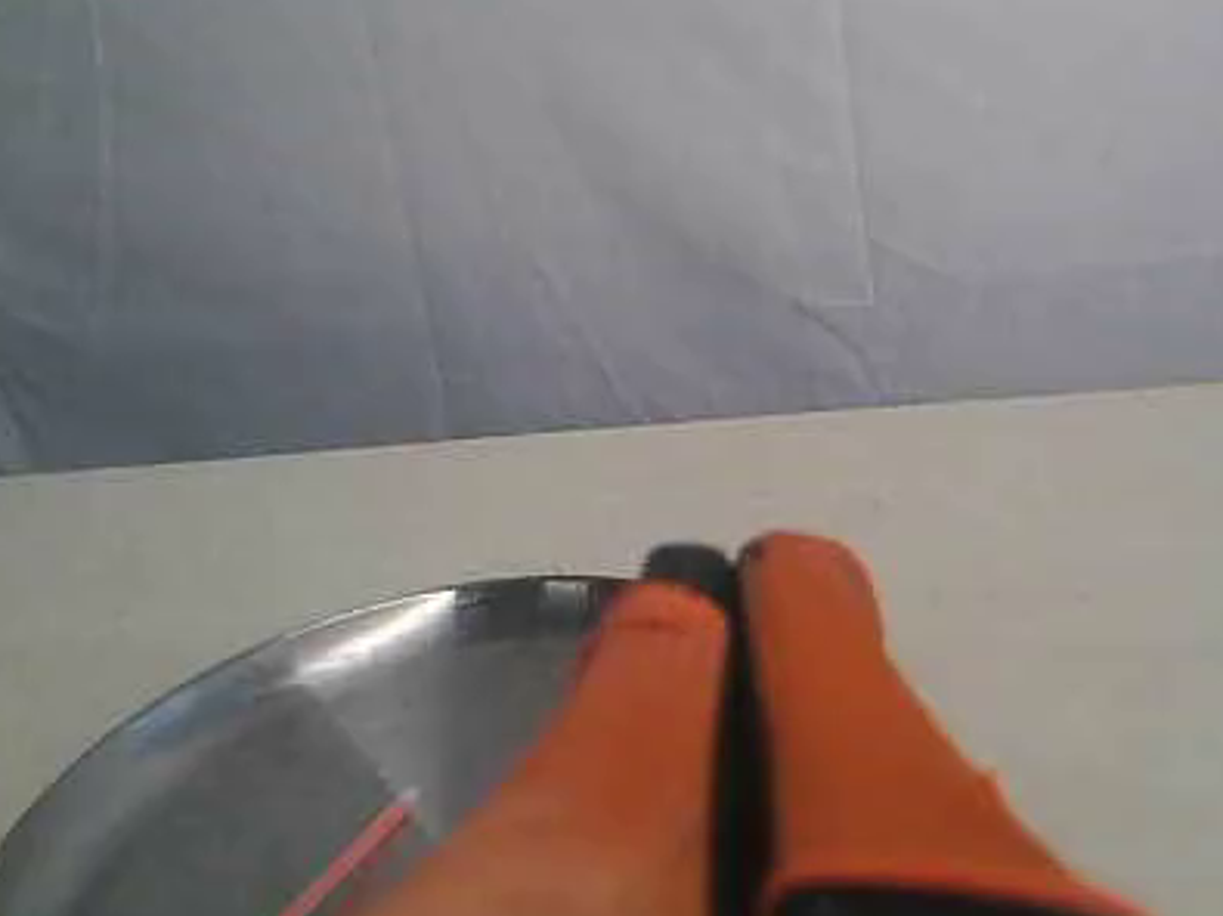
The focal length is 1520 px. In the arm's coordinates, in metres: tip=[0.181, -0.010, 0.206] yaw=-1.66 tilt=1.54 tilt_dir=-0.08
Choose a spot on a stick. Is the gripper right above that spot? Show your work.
Stick: at (301, 911)
Spot straight below the gripper: below the picture
Gap right in the picture ≈ -0.154 m
Gap up in the picture ≈ 0.236 m
Picture right, in the arm's axes = (cos(yaw), sin(yaw)) = (cos(-1.66), sin(-1.66)) = (-0.089, -0.996)
Picture up, in the arm's axes = (-sin(yaw), cos(yaw)) = (0.996, -0.089)
Move = gap right * picture right + gap up * picture up = -0.154 * (-0.089, -0.996) + 0.236 * (0.996, -0.089) = (0.249, 0.132) m
New position = tip + move = (0.181, -0.010) + (0.249, 0.132) = (0.430, 0.122) m
Length of the move = sqrt(0.249^2 + 0.132^2) = 0.282 m
Lined up (within 0.02 m)? 0.282 >= 0.02, so no
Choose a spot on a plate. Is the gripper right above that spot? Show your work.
Plate: at (162, 790)
Spot straight below the gripper: below the picture
Gap right in the picture ≈ -0.215 m
Gap up in the picture ≈ 0.295 m
Picture right, in the arm's axes = (cos(yaw), sin(yaw)) = (cos(-1.66), sin(-1.66)) = (-0.089, -0.996)
Picture up, in the arm's axes = (-sin(yaw), cos(yaw)) = (0.996, -0.089)
Move = gap right * picture right + gap up * picture up = -0.215 * (-0.089, -0.996) + 0.295 * (0.996, -0.089) = (0.313, 0.188) m
New position = tip + move = (0.181, -0.010) + (0.313, 0.188) = (0.494, 0.178) m
Length of the move = sqrt(0.313^2 + 0.188^2) = 0.365 m
Lined up (within 0.02 m)? 0.365 >= 0.02, so no
